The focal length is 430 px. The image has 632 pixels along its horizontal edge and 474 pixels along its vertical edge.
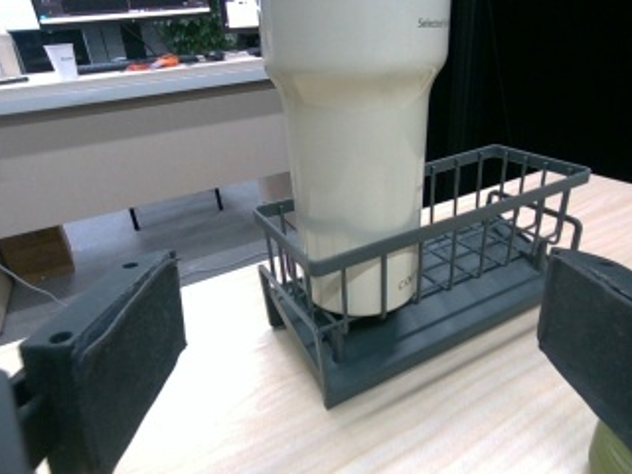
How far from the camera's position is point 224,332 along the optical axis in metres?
0.343

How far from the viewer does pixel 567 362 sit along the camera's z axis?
0.085 metres

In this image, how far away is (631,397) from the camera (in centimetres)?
6.9

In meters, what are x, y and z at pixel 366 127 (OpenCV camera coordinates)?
(0.025, -0.055, 0.213)

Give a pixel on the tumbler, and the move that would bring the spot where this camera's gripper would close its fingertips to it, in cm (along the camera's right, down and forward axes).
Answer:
[354,149], offset (0.7, -5.2, 10.6)

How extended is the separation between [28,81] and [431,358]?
1.509 meters

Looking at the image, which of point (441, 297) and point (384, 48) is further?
point (441, 297)

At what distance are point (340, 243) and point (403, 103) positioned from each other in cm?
8.2

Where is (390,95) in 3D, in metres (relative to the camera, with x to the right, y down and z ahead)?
(0.036, -0.069, 0.207)

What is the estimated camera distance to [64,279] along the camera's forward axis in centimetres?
169.8

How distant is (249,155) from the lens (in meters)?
1.603

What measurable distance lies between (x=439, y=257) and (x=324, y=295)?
0.377ft

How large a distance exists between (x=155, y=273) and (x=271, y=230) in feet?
0.592

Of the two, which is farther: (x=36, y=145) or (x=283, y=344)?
(x=36, y=145)

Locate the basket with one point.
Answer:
(463,259)

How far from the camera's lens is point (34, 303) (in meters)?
1.562

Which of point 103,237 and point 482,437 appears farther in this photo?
point 103,237

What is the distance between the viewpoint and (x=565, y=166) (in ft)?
1.061

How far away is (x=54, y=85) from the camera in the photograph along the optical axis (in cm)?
122.4
